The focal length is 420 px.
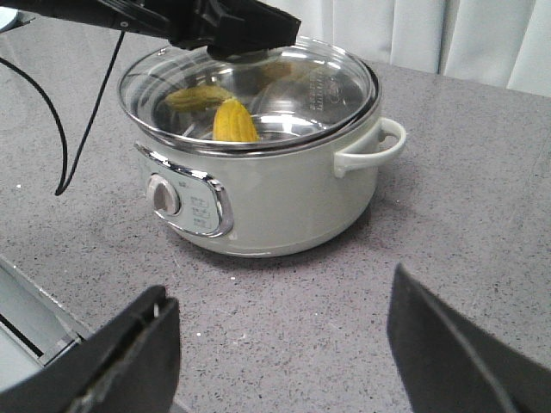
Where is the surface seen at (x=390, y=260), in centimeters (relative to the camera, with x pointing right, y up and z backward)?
(11.4, -6.2, -41.0)

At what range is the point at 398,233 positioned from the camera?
0.44m

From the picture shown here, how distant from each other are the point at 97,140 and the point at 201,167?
13.76 inches

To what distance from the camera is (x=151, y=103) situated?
419 mm

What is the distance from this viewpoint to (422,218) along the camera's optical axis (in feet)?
1.49

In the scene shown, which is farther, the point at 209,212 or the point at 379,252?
the point at 379,252

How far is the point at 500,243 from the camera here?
41.8cm

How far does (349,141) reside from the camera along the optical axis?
34.7cm

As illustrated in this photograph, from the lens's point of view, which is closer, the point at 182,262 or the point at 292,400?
the point at 292,400

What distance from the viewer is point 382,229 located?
17.43 inches

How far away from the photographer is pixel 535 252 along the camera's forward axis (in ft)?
1.33

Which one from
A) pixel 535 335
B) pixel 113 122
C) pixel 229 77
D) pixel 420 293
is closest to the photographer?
pixel 420 293

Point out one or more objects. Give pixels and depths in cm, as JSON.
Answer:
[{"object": "corn", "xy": [234, 123], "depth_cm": 44.7}, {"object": "grey speckled counter", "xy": [301, 302], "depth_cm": 37.9}, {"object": "pot", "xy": [266, 202], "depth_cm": 35.0}]

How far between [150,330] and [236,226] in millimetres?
271

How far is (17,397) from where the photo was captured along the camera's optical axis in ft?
0.22

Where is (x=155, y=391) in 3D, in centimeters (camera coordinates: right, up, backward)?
(-2.7, -4.5, -9.8)

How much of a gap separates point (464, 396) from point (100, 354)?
6.6 centimetres

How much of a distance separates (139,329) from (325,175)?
27.4 centimetres
